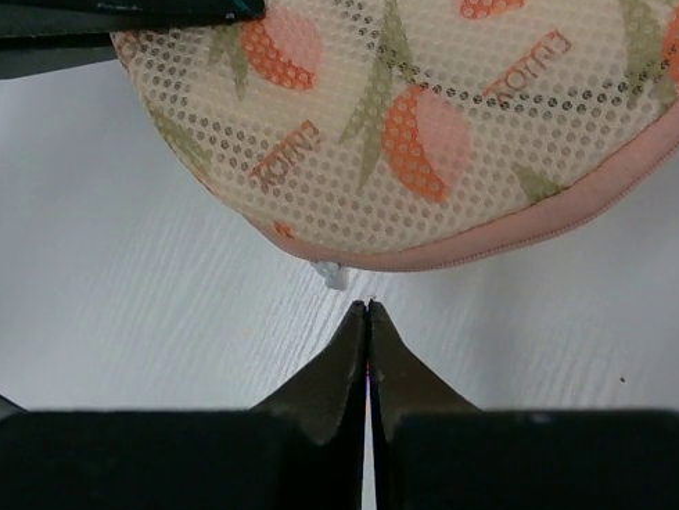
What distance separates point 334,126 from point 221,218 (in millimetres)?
139

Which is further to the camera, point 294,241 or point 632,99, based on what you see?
point 294,241

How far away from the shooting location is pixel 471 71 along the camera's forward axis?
11.9cm

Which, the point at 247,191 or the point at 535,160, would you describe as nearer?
the point at 535,160

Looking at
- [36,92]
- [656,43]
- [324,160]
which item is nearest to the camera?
[656,43]

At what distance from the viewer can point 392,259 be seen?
0.127 meters

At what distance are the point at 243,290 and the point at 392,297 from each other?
0.069 metres

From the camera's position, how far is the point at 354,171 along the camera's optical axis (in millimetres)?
127

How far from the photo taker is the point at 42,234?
0.936ft

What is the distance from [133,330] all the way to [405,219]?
0.186 meters

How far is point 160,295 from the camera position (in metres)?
0.262

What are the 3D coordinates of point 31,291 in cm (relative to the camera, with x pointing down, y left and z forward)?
(1.8, 15.6, 28.4)

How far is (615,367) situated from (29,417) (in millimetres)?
208

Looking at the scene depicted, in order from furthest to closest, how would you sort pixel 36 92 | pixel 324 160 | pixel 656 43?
pixel 36 92, pixel 324 160, pixel 656 43

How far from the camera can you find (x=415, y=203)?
0.123 m

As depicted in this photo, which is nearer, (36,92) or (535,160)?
(535,160)

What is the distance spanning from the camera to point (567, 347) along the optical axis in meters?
0.205

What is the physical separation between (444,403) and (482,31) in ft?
0.273

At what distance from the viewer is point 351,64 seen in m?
0.130

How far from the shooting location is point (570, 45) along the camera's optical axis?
0.365 ft

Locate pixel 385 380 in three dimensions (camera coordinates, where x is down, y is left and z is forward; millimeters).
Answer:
(21, -8, 93)

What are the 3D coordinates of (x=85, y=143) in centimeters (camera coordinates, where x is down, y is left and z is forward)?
(-5.7, 13.0, 28.3)

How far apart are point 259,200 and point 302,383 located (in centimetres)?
5.7
